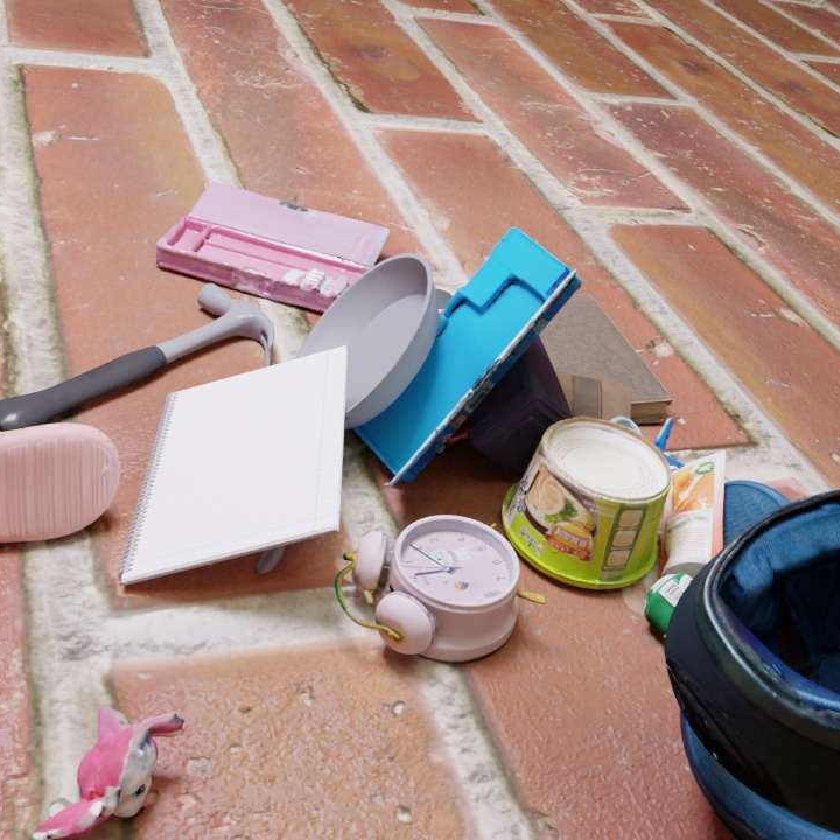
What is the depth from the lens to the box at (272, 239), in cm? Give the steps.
Edge pixels: (176, 223), (365, 273)
Real size across the view ≈ 22.7 cm
Apparent size = √((365 − 176)² + (273 − 223)²) = 196 px
Focal length ≈ 1070 px
Depth = focal length × real size / apparent size = 1070 × 22.7 / 196 = 123.9 cm
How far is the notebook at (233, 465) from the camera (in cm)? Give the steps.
Edge pixels: (344, 348), (121, 583)
Real size across the view ≈ 27.1 cm
Apparent size = √((344 − 121)² + (583 − 348)²) = 324 px
Depth = focal length × real size / apparent size = 1070 × 27.1 / 324 = 89.5 cm
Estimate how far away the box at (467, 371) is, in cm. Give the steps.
Edge pixels: (547, 250), (375, 455)
Real size across the view ≈ 23.9 cm
Apparent size = √((547 − 375)² + (455 − 250)²) = 268 px
Depth = focal length × real size / apparent size = 1070 × 23.9 / 268 = 95.4 cm
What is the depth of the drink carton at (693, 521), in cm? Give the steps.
Edge pixels: (700, 458), (690, 575)
Real size across the view ≈ 10.6 cm
Apparent size = √((700 − 690)² + (575 − 458)²) = 117 px
Depth = focal length × real size / apparent size = 1070 × 10.6 / 117 = 96.9 cm
